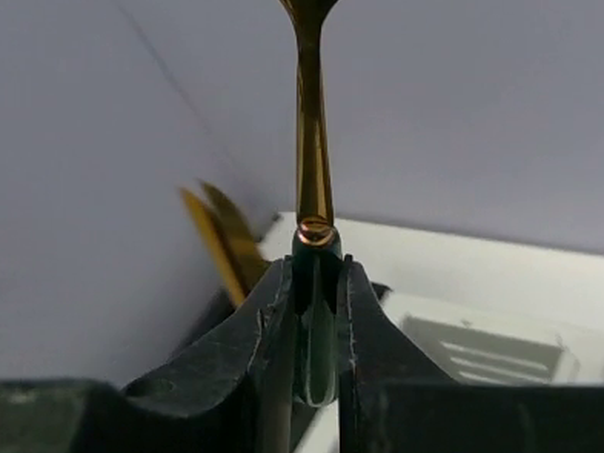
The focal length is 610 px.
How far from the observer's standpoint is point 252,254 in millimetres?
340

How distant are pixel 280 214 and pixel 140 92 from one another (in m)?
0.18

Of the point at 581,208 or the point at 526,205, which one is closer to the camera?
the point at 581,208

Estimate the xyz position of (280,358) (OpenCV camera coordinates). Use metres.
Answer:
(-0.003, 0.019, 0.088)

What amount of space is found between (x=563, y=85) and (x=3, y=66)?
39.9 centimetres

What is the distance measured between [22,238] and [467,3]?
0.38 metres

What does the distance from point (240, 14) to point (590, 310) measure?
0.32m

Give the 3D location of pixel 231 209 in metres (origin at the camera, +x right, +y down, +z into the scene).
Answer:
(-0.039, -0.010, 0.343)

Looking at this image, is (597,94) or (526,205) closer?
(597,94)

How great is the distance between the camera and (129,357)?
566 millimetres

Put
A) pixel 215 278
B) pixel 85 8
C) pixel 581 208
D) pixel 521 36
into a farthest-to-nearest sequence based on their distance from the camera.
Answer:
pixel 215 278
pixel 85 8
pixel 581 208
pixel 521 36

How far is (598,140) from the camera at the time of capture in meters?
0.33

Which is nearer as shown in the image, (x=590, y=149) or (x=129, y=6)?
(x=590, y=149)

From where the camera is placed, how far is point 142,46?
541mm

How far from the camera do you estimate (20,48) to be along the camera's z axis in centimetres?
47.1

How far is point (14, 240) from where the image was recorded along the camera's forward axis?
48.6 centimetres

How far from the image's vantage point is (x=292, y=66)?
0.45 metres

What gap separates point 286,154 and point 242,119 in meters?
0.05

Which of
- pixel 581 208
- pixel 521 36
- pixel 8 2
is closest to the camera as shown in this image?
pixel 521 36

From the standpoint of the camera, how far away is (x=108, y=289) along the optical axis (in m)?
0.55

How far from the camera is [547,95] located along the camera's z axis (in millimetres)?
331

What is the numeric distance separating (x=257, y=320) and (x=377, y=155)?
373 millimetres

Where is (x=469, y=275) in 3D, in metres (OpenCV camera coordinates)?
(0.124, 0.036, 0.442)
